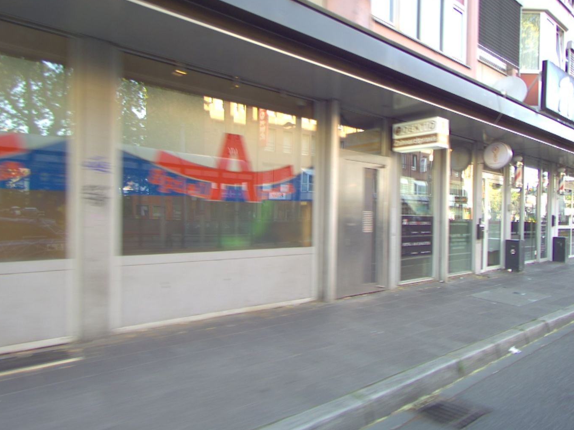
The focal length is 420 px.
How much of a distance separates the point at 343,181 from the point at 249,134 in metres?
1.79

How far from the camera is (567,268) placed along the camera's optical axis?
11104 mm

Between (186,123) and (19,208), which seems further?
(186,123)

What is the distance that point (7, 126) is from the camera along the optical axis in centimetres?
388

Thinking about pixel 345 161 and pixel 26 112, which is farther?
pixel 345 161

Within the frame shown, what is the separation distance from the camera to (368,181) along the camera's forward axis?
7.01 meters

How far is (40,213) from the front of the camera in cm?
402

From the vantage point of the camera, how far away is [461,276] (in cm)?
893

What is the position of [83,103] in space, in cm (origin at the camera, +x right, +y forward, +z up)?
(-201, 419, 105)

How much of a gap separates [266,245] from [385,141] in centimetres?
291

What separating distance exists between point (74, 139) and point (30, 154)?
421mm

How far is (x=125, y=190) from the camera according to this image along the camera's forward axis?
4567 millimetres

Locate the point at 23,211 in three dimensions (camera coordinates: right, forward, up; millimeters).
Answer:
(-2440, 3935, 33)

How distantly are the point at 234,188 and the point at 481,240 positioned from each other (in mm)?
6698

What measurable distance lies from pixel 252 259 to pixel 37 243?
2.50 meters

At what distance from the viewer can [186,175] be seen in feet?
16.5

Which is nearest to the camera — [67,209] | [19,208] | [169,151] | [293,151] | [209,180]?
[19,208]

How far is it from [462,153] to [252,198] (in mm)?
6363

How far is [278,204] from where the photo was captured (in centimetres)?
722

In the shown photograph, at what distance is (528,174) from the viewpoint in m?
11.6

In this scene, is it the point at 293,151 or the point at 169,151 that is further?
the point at 293,151

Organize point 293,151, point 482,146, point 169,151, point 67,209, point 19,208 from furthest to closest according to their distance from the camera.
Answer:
point 482,146
point 293,151
point 169,151
point 67,209
point 19,208

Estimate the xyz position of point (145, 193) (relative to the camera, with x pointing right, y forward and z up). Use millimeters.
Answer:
(-1576, 4747, 236)
